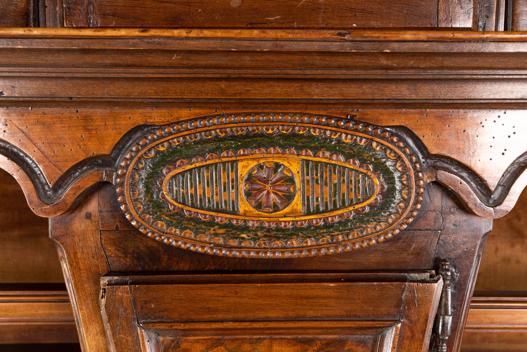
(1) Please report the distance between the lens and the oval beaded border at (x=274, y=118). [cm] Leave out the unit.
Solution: 53.2
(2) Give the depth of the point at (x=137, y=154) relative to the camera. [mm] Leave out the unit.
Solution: 535
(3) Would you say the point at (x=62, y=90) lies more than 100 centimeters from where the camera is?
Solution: no
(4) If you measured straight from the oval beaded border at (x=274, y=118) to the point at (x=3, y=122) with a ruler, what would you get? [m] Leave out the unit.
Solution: 0.258
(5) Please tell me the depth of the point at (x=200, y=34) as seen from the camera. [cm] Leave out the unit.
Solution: 47.8
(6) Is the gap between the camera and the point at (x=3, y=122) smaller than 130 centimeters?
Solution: yes
